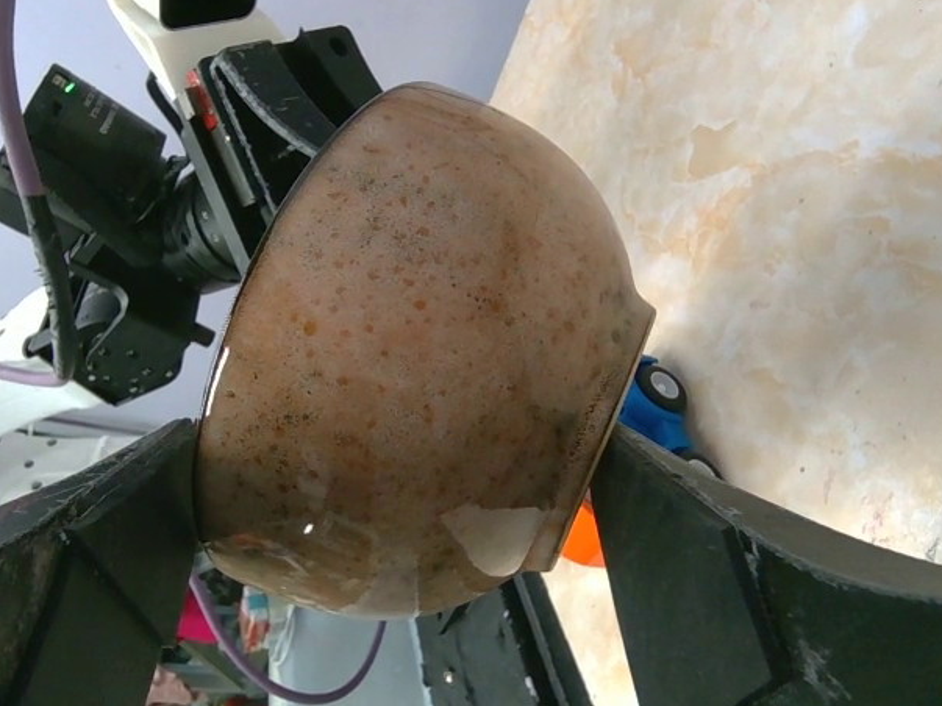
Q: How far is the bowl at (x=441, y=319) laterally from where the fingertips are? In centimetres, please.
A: 0.9 to the right
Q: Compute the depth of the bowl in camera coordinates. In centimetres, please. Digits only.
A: 11.0
